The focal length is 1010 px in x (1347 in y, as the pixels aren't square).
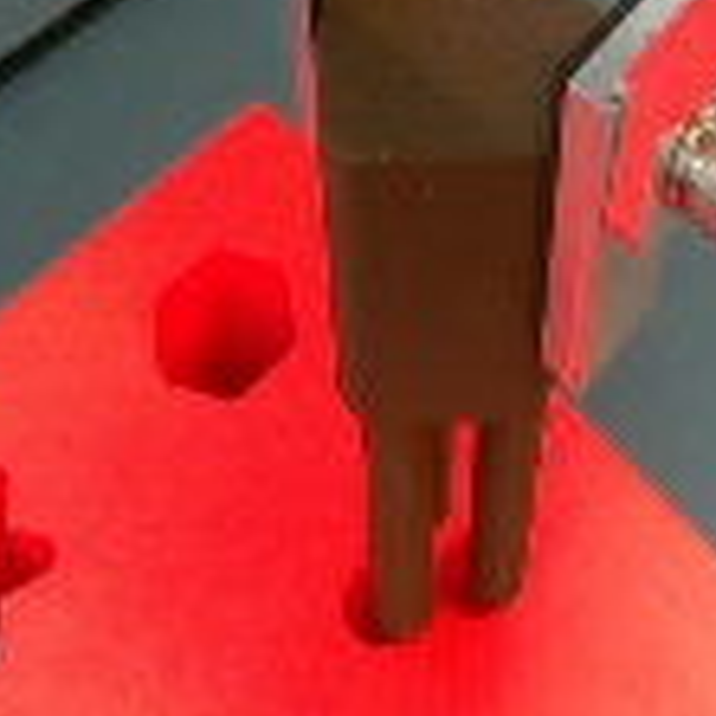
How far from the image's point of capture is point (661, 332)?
294mm

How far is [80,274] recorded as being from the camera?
250mm

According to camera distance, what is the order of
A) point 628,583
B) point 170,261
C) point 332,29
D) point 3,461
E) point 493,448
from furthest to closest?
point 170,261
point 3,461
point 628,583
point 493,448
point 332,29

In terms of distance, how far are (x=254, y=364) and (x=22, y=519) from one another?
0.247 ft

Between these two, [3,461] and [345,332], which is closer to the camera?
[345,332]

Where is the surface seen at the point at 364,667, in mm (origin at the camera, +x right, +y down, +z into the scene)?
(1, 46, 196)

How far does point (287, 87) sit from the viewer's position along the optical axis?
353 millimetres

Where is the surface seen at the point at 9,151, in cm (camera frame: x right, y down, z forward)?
(-11.6, -5.2, 34.6)

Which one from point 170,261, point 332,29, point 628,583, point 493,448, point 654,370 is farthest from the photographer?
point 654,370

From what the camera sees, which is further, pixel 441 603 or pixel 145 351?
pixel 145 351

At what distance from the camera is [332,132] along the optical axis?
0.12 meters

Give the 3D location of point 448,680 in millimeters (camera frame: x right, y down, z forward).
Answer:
(18, 47, 194)

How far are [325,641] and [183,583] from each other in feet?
0.10

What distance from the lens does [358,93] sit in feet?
0.40

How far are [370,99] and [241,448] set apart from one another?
4.40 inches

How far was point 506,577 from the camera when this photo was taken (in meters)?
0.19

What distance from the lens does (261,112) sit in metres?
0.27

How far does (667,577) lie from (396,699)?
5.9 cm

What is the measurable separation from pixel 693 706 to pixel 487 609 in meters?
0.04

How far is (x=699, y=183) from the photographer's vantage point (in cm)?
10.6

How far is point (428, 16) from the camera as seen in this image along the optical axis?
0.13 meters

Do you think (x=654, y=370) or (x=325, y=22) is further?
(x=654, y=370)

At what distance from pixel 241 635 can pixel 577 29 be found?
4.62 inches
